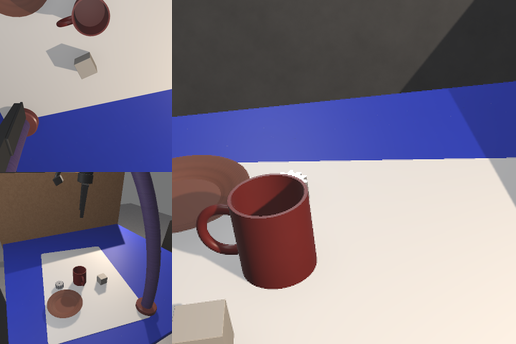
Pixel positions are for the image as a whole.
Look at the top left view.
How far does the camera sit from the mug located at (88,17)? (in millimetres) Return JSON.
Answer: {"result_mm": 467}
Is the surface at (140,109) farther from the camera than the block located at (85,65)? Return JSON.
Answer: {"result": true}
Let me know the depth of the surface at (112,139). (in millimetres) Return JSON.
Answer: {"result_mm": 640}
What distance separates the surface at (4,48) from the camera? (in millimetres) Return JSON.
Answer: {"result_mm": 502}
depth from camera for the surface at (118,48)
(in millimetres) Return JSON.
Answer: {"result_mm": 505}
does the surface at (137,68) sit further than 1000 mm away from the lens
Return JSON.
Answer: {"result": false}
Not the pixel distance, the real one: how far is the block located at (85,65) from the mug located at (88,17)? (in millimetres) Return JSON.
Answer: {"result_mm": 108}
